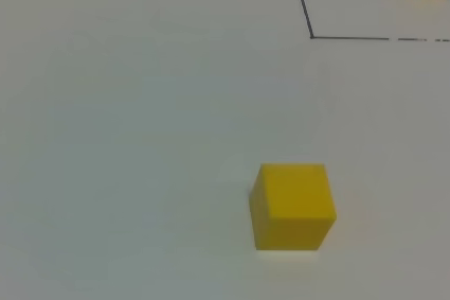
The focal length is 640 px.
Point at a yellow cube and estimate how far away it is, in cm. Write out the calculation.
Pixel: (292, 206)
Opposite edges: (292, 163), (292, 250)
Size in pixels = 250 − 163 = 87 px
Actual size ≈ 5.2 cm
Distance = focal length × actual size ÷ size in pixels = 640 × 5.2 ÷ 87 = 38.3 cm
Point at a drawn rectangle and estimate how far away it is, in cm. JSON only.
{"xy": [312, 37], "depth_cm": 51.3}
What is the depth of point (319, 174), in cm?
38.1
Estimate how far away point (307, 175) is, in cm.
38.1
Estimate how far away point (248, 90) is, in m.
0.47
